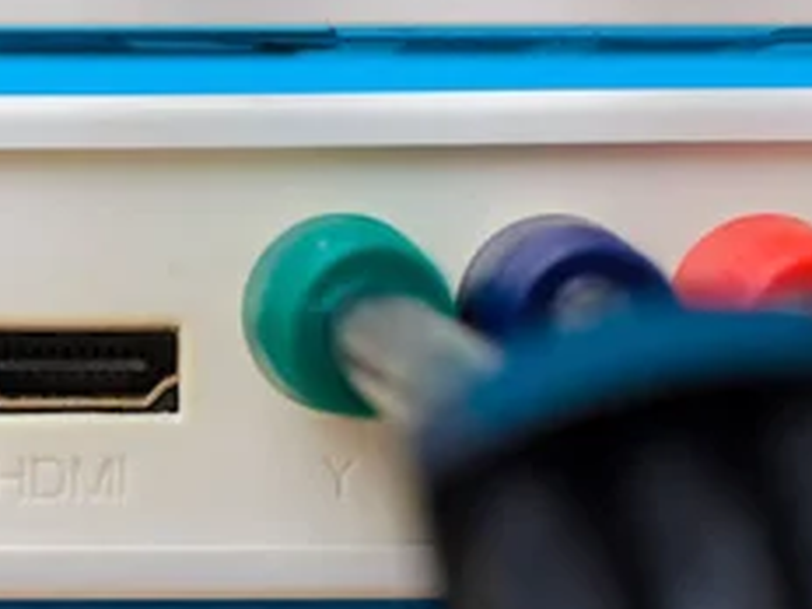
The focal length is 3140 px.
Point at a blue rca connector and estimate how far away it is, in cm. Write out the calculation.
Location: (554, 278)
Edge pixels: (463, 285), (659, 271)
Span in the image = √((659 - 463)² + (285 - 271)²) = 196 px
Physical span ≈ 1.2 cm
Distance from the camera = focal length · physical span / span in the image = 3140 · 1.2 / 196 = 19.2 cm
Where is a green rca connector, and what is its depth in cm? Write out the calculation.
Location: (358, 320)
Edge pixels: (253, 271), (474, 376)
Span in the image = √((474 - 253)² + (376 - 271)²) = 245 px
Physical span ≈ 1.5 cm
Distance from the camera = focal length · physical span / span in the image = 3140 · 1.5 / 245 = 19.2 cm
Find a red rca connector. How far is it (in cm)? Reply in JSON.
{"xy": [789, 274], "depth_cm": 19.8}
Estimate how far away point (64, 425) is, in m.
0.205
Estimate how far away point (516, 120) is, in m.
0.204
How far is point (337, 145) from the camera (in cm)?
20.4
